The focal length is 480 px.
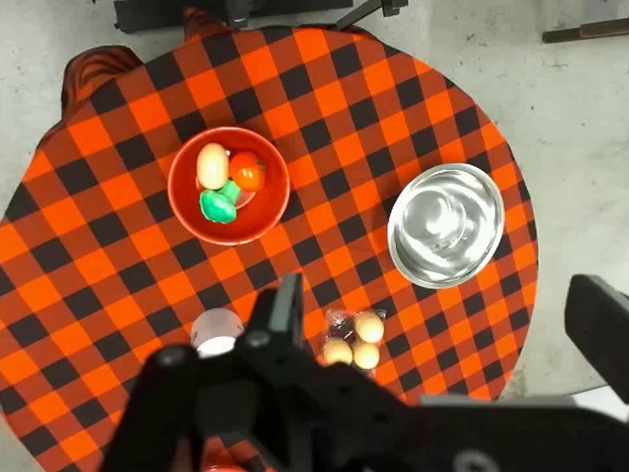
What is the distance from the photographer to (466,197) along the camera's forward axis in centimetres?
75.3

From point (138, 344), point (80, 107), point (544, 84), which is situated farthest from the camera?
point (544, 84)

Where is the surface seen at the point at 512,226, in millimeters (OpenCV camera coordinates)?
(350, -17, 829)

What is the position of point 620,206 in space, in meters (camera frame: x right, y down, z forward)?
(1.173, -0.115, 1.781)

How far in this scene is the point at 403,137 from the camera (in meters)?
0.74

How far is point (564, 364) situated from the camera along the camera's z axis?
194.7 cm

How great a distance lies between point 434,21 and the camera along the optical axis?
1.43 meters

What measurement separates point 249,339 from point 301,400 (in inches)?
1.06

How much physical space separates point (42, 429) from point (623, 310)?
2.741 feet

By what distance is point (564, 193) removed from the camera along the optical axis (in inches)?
67.25

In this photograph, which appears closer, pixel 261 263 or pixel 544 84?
pixel 261 263

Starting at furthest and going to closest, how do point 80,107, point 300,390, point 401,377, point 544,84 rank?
1. point 544,84
2. point 401,377
3. point 80,107
4. point 300,390

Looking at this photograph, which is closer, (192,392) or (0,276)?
(192,392)

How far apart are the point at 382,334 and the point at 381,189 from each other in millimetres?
231

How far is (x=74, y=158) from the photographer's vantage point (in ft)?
2.16

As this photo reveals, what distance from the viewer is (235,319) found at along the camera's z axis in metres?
0.75

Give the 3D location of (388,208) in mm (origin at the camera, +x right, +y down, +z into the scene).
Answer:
(120, -45, 772)

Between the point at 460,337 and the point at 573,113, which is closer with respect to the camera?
the point at 460,337

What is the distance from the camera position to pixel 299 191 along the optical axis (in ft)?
2.40

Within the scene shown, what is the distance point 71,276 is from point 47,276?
1.19 inches

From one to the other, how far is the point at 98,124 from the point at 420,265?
1.649 feet

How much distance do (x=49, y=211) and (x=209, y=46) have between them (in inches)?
12.16

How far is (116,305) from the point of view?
0.72m
